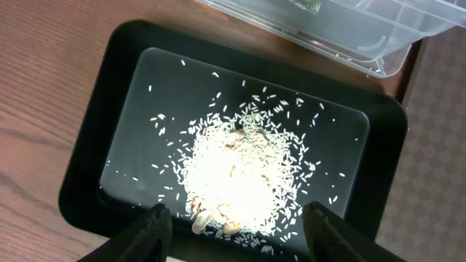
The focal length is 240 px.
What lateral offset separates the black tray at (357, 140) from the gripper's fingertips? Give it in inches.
right by 4.9

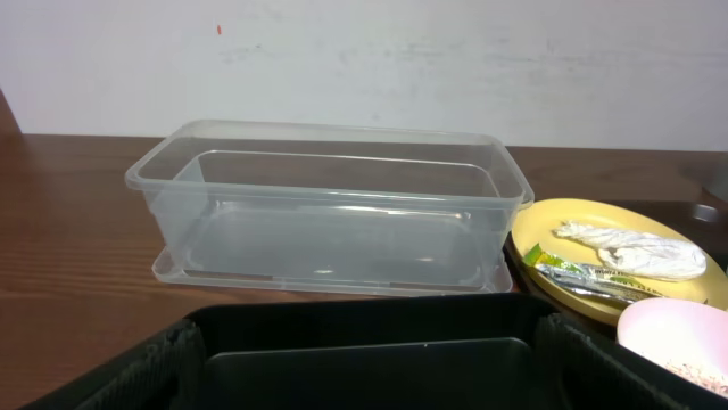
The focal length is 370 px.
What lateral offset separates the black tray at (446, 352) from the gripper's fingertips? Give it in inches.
right by 2.4

